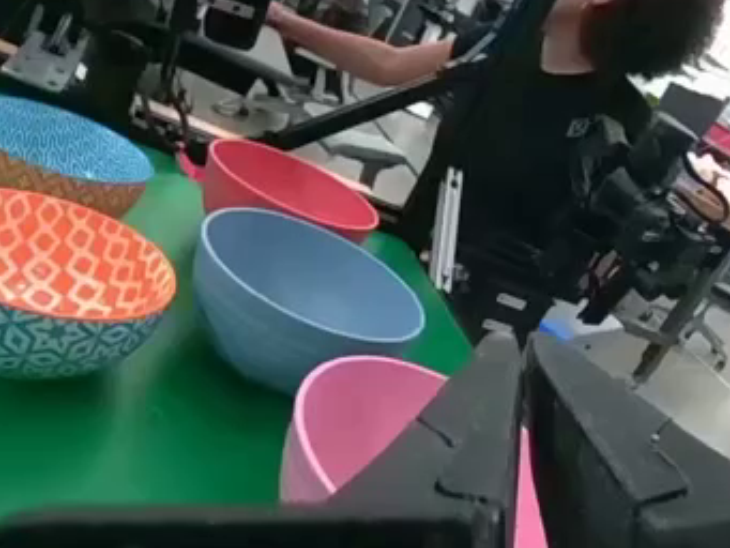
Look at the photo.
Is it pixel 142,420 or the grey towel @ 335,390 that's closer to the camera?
no grey towel visible

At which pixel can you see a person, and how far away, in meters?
594,103, 0.839 metres

